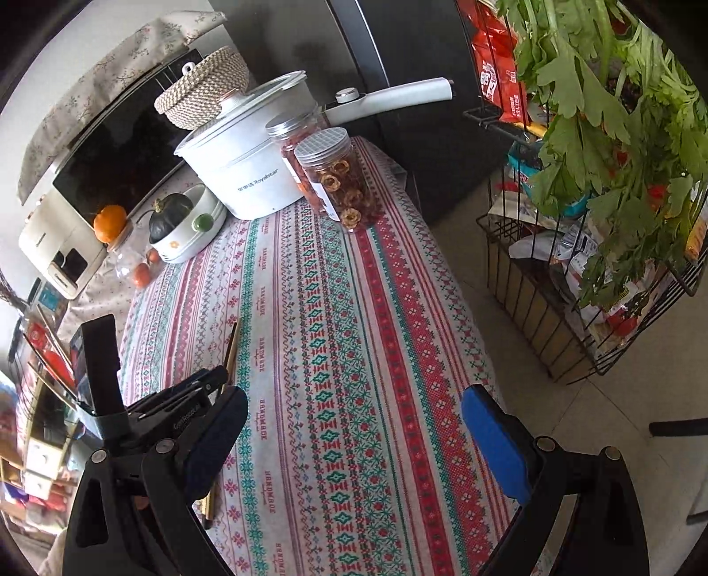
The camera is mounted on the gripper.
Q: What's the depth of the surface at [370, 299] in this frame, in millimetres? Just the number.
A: 266
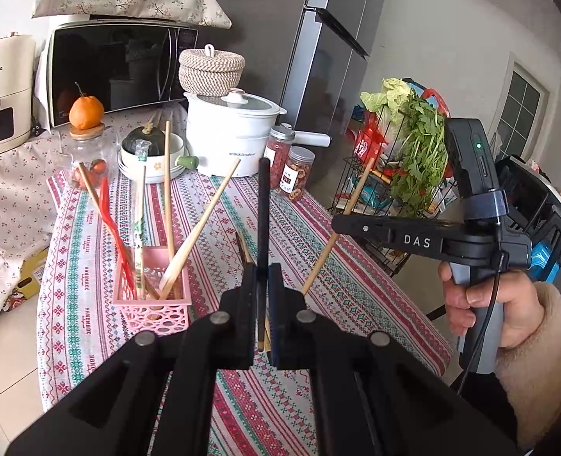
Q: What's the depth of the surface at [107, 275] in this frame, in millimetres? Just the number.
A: 287
